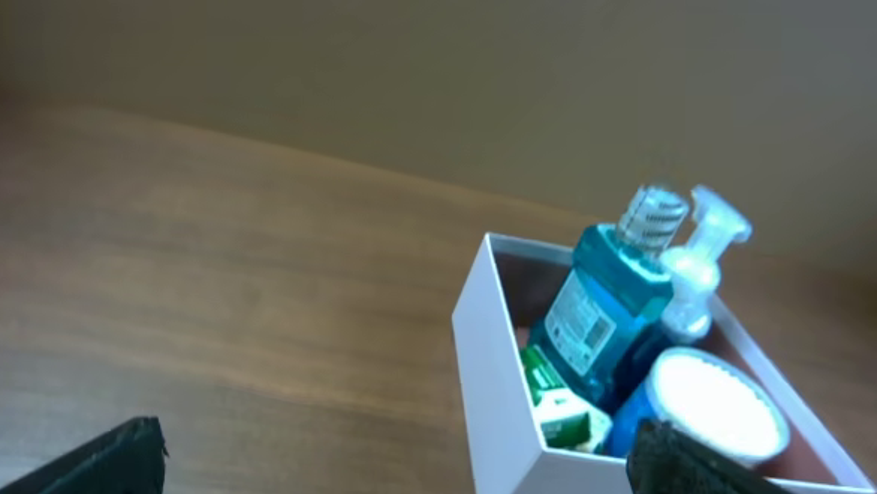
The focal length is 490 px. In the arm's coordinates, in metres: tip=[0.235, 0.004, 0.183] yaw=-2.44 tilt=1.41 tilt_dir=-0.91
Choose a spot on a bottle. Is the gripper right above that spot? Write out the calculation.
Bottle: pixel (615, 292)
Spot straight below the gripper: below the image
Error right in the image ≈ 0.162 m
Error up in the image ≈ 0.189 m
Image right, in the arm's axes = (cos(yaw), sin(yaw)) = (cos(-2.44), sin(-2.44)) = (-0.764, -0.645)
Image up, in the arm's axes = (-sin(yaw), cos(yaw)) = (0.645, -0.764)
Move = error right * image right + error up * image up = 0.162 * (-0.764, -0.645) + 0.189 * (0.645, -0.764) = (-0.002, -0.249) m
Goal = tip + move = (0.235, 0.004) + (-0.002, -0.249) = (0.233, -0.245) m
Length of the move = sqrt((-0.002)^2 + (-0.249)^2) = 0.249 m
Lined up (within 0.02 m)? 0.249 >= 0.02, so no
